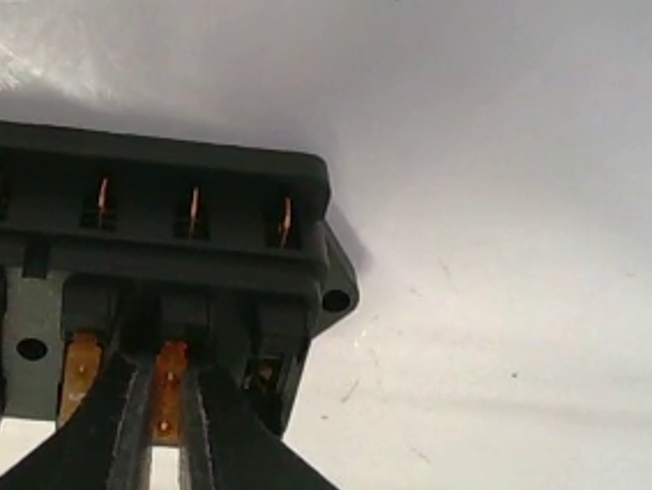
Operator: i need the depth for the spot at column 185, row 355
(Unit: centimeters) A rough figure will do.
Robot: 14 cm.
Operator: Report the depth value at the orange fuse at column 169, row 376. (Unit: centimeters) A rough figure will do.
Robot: 13 cm.
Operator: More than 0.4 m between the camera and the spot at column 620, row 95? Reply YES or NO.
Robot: NO.
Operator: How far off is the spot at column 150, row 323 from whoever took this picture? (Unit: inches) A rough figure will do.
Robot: 6 in.
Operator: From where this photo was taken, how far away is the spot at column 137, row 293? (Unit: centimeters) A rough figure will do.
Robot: 14 cm.
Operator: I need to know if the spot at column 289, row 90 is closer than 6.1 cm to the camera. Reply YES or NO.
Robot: NO.
